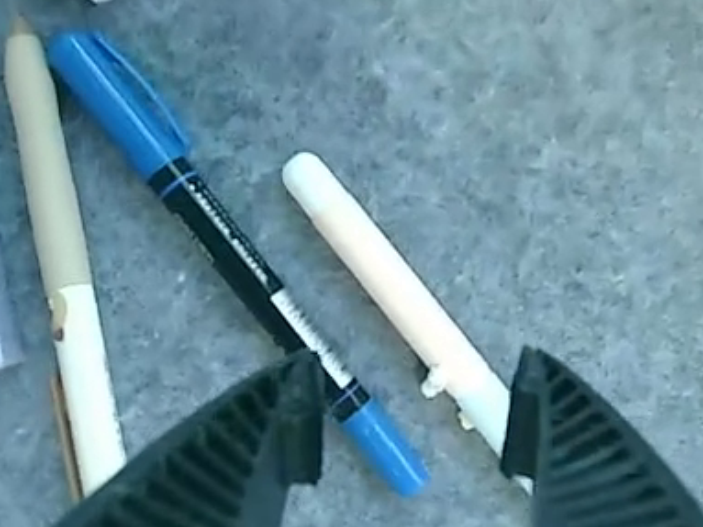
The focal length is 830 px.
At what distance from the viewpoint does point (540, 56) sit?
21.7cm

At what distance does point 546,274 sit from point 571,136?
0.038 meters

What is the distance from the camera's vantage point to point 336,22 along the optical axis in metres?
0.213

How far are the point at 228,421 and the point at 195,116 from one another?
117 millimetres

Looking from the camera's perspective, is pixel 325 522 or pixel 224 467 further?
pixel 325 522

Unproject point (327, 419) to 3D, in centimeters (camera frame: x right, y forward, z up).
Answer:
(-0.6, 21.0, -3.9)

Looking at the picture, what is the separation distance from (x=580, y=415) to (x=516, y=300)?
104 millimetres

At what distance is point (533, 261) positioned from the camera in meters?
0.215

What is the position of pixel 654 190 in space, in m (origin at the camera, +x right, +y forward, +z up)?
(0.081, 0.218, 0.020)

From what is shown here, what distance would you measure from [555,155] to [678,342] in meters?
0.059

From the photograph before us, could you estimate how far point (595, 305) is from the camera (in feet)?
0.709

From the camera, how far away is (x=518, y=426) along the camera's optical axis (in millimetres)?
118

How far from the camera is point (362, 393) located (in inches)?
7.98

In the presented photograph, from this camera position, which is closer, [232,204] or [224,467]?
[224,467]

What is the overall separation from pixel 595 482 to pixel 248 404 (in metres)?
0.046

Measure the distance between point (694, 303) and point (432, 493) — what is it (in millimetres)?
85

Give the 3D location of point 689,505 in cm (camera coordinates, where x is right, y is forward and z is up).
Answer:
(3.8, 9.4, -2.7)

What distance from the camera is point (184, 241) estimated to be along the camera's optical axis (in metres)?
0.208

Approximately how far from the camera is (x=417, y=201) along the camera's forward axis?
21.3 centimetres

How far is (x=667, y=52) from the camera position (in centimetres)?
22.0

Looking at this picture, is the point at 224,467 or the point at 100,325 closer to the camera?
the point at 224,467
